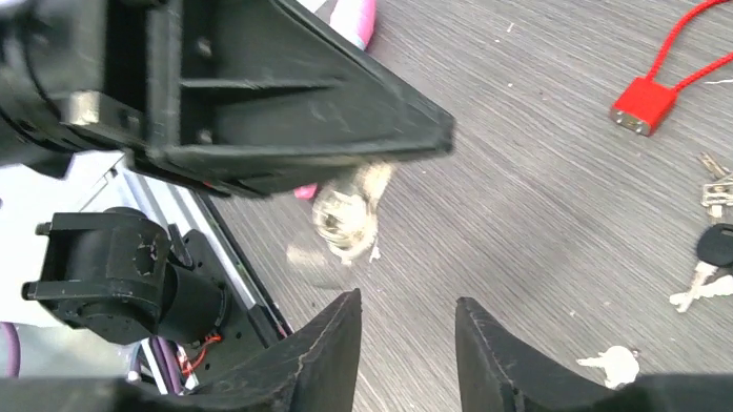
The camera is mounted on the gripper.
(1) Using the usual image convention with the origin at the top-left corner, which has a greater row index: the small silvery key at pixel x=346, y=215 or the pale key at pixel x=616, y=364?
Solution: The pale key
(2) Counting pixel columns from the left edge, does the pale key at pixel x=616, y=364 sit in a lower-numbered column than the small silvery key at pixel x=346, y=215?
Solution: No
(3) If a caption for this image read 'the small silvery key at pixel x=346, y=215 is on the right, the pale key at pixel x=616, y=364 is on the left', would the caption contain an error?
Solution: Yes
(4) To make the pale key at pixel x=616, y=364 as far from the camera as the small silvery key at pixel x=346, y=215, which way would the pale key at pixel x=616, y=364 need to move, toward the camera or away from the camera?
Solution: Toward the camera
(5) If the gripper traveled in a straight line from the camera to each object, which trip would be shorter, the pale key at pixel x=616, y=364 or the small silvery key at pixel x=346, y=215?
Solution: The small silvery key
